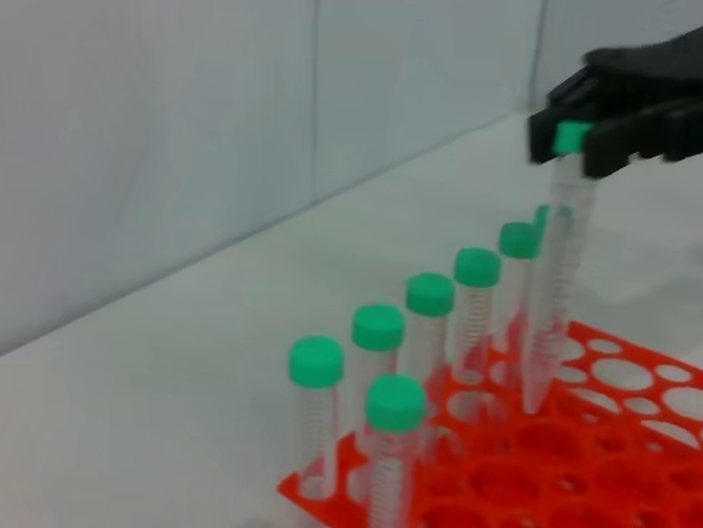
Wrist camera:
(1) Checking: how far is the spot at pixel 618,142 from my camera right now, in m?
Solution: 0.342 m.
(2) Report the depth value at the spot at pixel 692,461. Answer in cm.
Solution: 36.1 cm.
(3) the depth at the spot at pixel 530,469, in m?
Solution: 0.351 m.
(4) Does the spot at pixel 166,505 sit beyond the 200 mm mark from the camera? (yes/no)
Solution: Yes.
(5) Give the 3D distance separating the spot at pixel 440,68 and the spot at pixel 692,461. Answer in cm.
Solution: 53.4 cm.
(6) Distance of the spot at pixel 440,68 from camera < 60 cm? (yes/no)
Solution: No.
